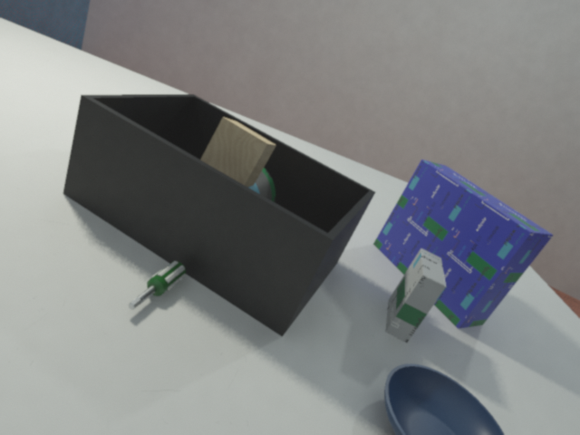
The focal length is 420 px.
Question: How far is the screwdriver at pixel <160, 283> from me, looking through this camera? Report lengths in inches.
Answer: 15.2 inches

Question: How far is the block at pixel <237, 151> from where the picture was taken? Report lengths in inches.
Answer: 17.5 inches

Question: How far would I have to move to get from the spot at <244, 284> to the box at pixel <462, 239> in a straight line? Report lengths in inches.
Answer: 12.8 inches

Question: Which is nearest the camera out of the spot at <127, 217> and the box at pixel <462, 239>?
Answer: the spot at <127, 217>

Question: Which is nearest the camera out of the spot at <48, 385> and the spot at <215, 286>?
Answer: the spot at <48, 385>

